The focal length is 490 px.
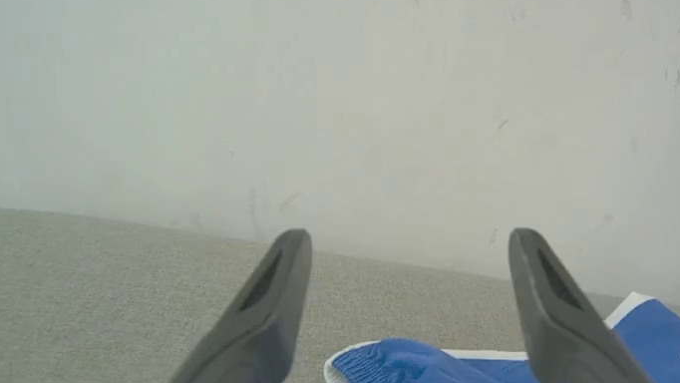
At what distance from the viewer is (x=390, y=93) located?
1.603ft

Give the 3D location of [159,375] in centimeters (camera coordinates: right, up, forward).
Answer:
(-9.8, -10.2, 28.5)

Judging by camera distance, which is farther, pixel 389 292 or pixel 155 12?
pixel 155 12

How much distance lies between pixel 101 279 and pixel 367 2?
0.315m

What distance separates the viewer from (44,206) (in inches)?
22.81

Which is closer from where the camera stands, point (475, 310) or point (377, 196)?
point (475, 310)

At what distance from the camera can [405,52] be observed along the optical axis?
47.0 centimetres

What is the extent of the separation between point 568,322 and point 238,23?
1.500ft

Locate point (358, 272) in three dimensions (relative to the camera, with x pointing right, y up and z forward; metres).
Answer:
(0.016, -0.070, 0.424)

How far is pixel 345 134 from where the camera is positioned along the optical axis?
1.677ft

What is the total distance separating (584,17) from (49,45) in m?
0.506

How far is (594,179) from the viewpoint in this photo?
50.5 centimetres

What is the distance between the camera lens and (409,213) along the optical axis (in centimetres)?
54.4

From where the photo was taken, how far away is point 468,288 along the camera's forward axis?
419mm

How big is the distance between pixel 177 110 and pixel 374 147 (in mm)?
196

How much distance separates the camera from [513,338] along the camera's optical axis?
0.350 m

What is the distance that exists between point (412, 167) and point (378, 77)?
0.331ft

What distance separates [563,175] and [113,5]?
472 mm

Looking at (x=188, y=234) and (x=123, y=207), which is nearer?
(x=188, y=234)

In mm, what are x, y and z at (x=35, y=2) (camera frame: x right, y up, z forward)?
(-272, 171, 489)

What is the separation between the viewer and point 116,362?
293 millimetres

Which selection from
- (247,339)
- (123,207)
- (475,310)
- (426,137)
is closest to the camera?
(247,339)

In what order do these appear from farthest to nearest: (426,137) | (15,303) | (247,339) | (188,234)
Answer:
1. (426,137)
2. (188,234)
3. (15,303)
4. (247,339)
